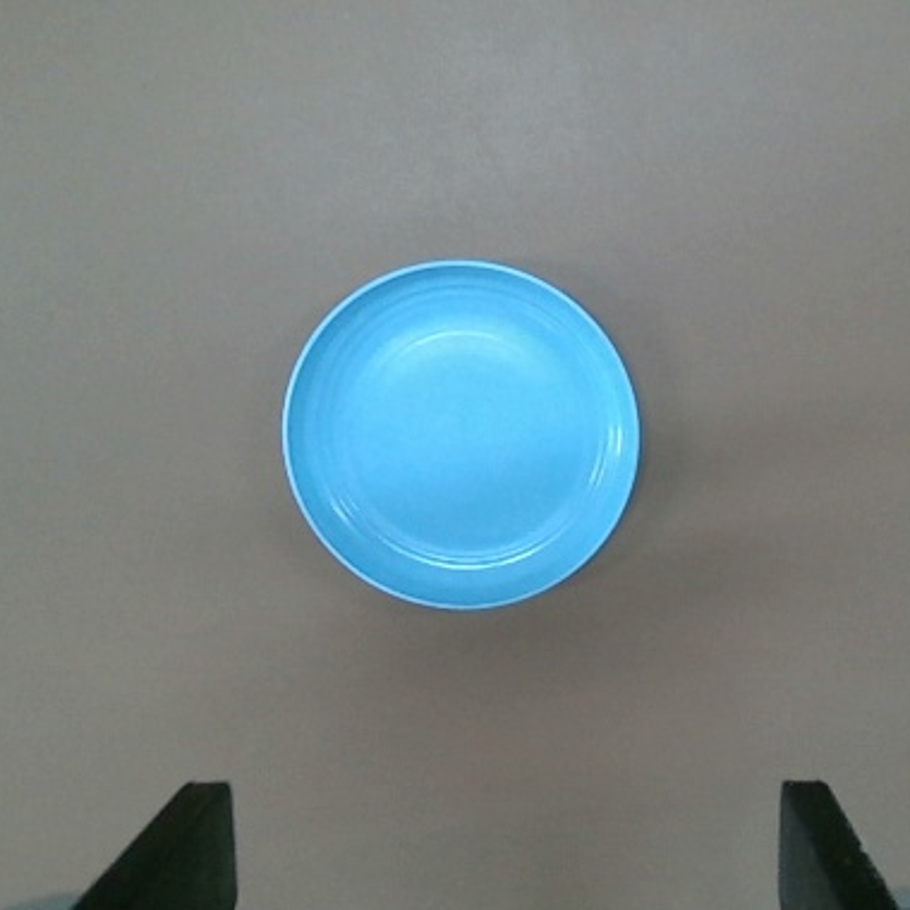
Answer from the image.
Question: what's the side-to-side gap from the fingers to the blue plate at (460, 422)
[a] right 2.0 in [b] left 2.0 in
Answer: [b]

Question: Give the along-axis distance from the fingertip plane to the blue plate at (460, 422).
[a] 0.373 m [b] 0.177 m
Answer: [a]

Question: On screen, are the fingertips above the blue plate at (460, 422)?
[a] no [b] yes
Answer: [a]

